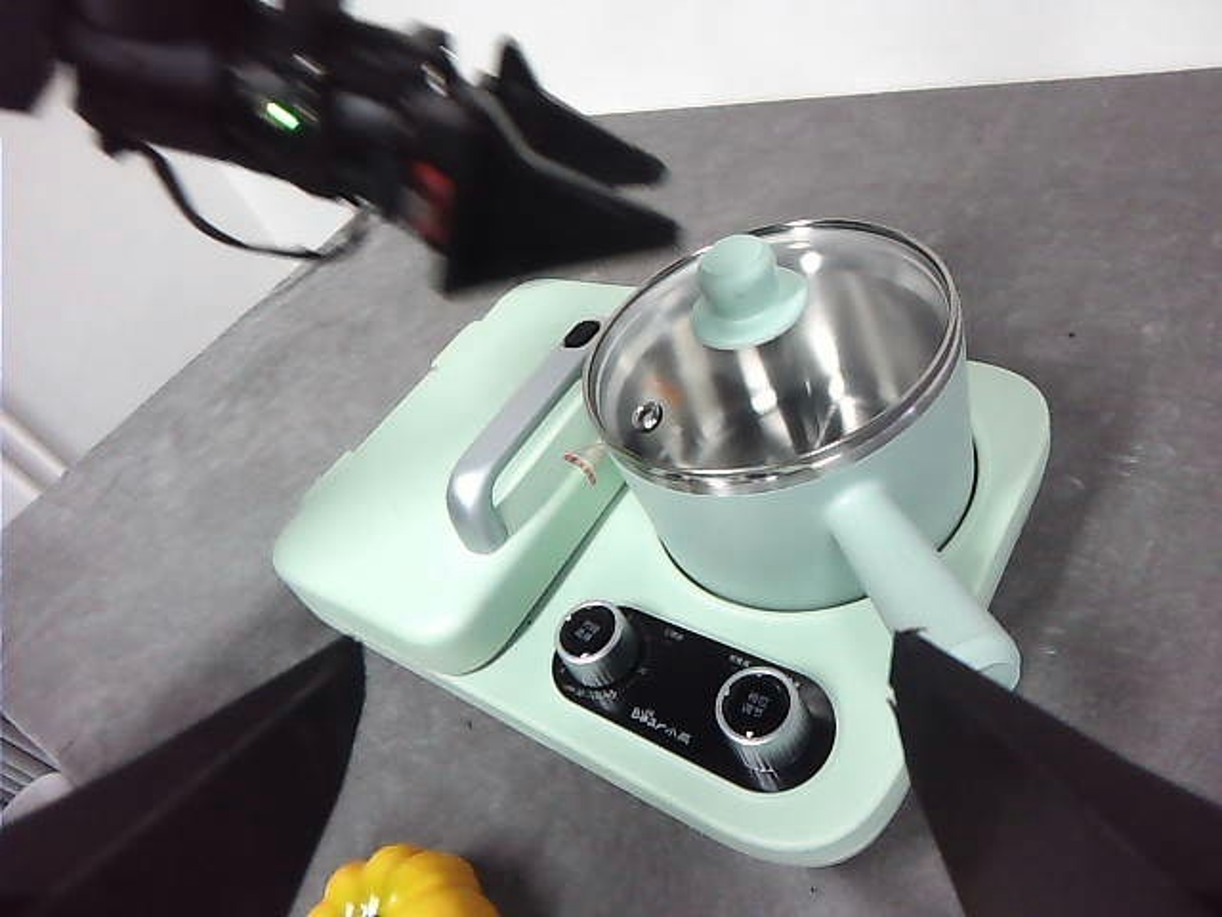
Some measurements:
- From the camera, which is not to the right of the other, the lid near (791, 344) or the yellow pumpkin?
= the yellow pumpkin
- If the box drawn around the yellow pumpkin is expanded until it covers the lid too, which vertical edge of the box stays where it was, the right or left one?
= left
